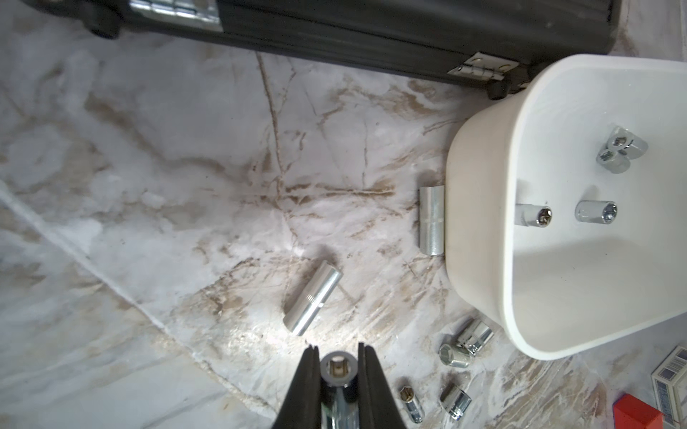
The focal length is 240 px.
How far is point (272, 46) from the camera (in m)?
0.130
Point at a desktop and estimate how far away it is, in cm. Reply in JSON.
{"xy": [186, 193], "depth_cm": 14.1}
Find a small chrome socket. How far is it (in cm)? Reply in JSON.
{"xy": [339, 368], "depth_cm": 7.7}
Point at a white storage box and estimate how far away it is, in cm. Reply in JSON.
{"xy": [479, 230], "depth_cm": 14.5}
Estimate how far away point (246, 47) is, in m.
0.132
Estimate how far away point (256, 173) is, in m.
0.150
